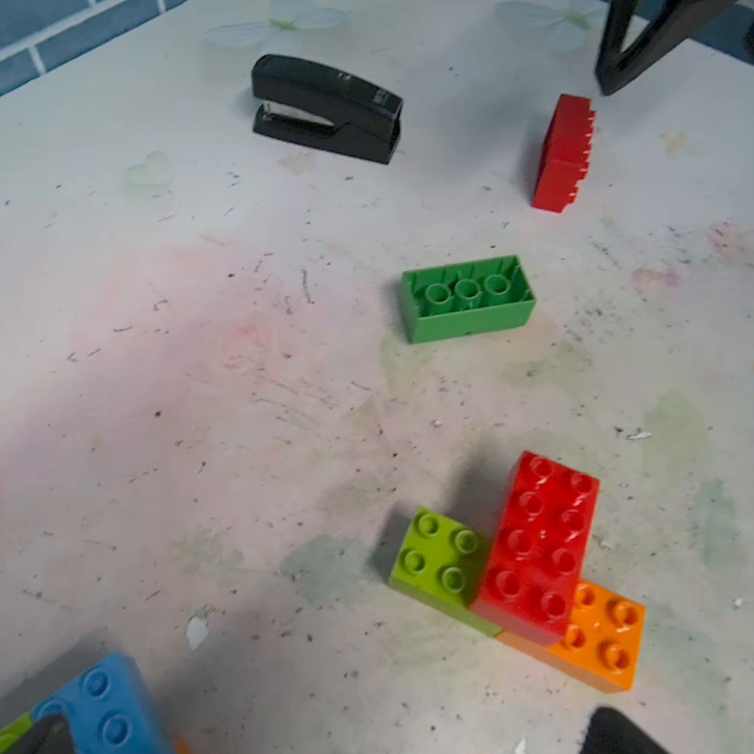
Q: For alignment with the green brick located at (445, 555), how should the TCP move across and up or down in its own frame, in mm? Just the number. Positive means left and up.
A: -48, -54
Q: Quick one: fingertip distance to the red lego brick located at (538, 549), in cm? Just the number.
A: 12.9
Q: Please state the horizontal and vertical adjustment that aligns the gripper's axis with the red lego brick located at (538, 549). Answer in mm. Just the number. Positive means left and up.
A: -79, -41
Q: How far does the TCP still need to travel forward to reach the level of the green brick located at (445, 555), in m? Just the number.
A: 0.105
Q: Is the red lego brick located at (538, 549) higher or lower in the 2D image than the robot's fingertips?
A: higher
